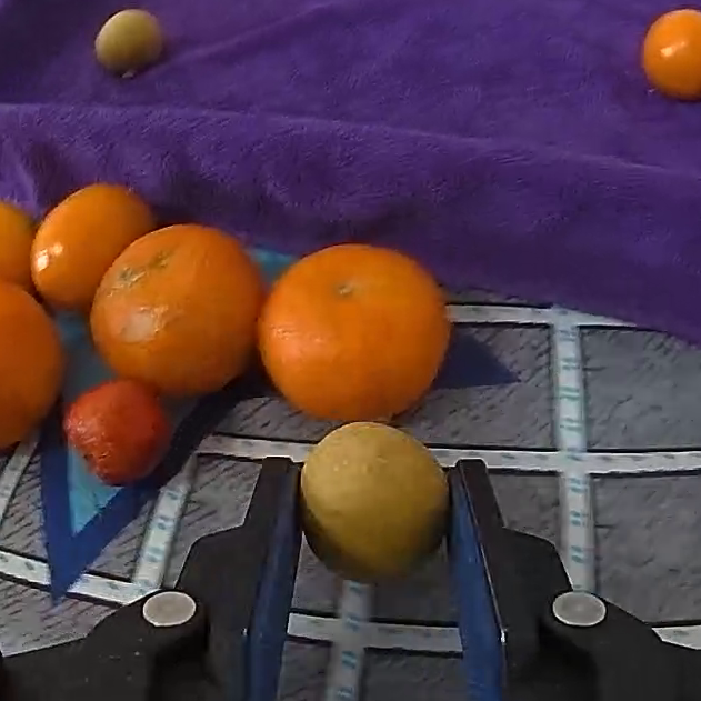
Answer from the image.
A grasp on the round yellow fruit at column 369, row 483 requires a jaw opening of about 0.023m.
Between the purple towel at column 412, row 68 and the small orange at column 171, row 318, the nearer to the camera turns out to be the small orange.
